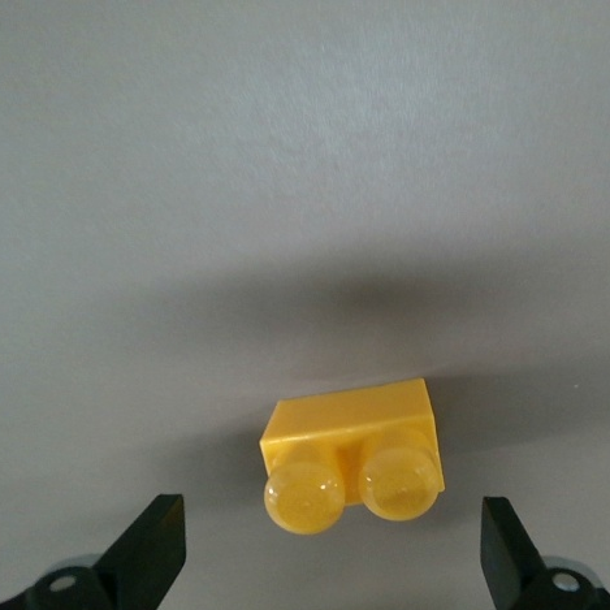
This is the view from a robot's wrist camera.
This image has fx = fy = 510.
Which horizontal and vertical shift centers the end effector on the small orange-yellow plastic two-stud brick at (x=351, y=458)?

5 millimetres to the right and 11 millimetres up to line up with the small orange-yellow plastic two-stud brick at (x=351, y=458).

Tell me the distance from the camera to the small orange-yellow plastic two-stud brick at (x=351, y=458).

Its depth is about 179 millimetres.

